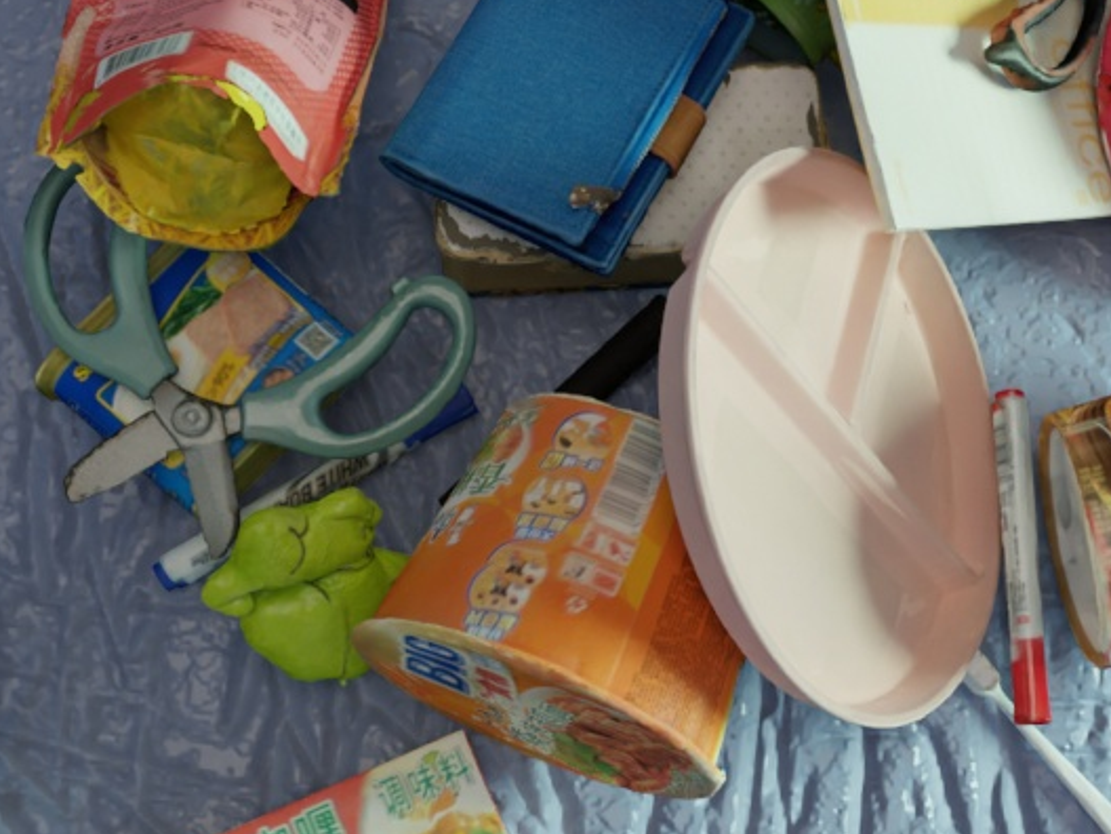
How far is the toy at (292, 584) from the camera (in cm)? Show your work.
Opposite edges: (366, 495), (265, 659)
Actual span parallel to the image plane ≈ 7.6 cm
Span in the image = sqrt((366 - 265)^2 + (659 - 495)^2) = 193 px
Focal length ≈ 1930 px
Depth = focal length * actual span / span in the image = 1930 * 7.6 / 193 = 76.0 cm
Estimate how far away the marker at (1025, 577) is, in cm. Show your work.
Opposite edges: (1010, 389), (1031, 726)
Actual span parallel to the image plane ≈ 14.5 cm
Span in the image = sqrt((1031 - 1010)^2 + (726 - 389)^2) = 338 px
Depth = focal length * actual span / span in the image = 1930 * 14.5 / 338 = 82.8 cm
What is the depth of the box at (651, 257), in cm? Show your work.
Opposite edges: (440, 267), (821, 96)
Actual span parallel to the image plane ≈ 17.9 cm
Span in the image = sqrt((821 - 440)^2 + (267 - 96)^2) = 418 px
Depth = focal length * actual span / span in the image = 1930 * 17.9 / 418 = 82.6 cm
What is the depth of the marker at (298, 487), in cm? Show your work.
Opposite edges: (159, 582), (466, 391)
Actual span parallel to the image plane ≈ 15.0 cm
Span in the image = sqrt((466 - 159)^2 + (582 - 391)^2) = 362 px
Depth = focal length * actual span / span in the image = 1930 * 15.0 / 362 = 80.0 cm
